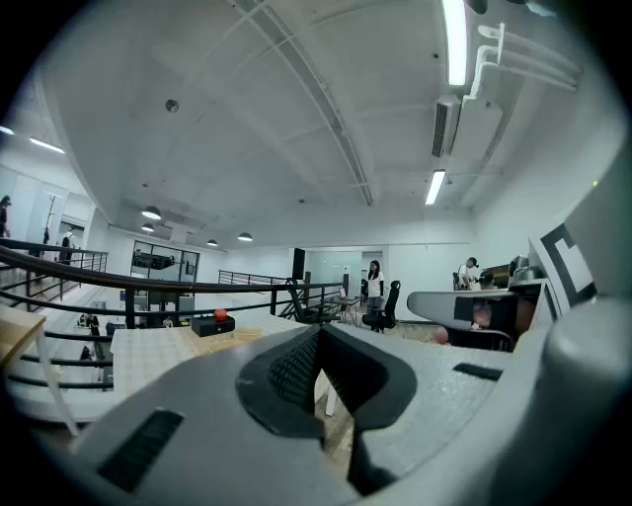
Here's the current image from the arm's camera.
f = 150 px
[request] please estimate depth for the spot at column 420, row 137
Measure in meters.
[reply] 1.85m
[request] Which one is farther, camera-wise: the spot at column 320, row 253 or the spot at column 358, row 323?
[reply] the spot at column 320, row 253
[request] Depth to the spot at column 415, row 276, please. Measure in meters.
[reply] 3.47m
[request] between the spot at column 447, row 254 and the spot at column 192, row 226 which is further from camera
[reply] the spot at column 192, row 226
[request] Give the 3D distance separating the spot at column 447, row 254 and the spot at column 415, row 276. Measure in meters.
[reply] 1.10m
